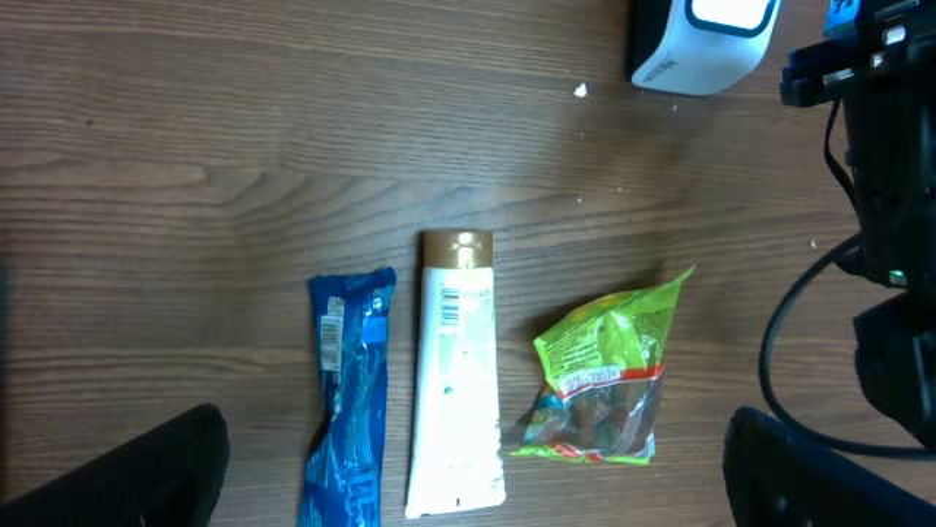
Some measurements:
Weighing the bright green snack packet at pixel (600, 350) against the blue packet at pixel (353, 297), the one closer to the hand is the blue packet.
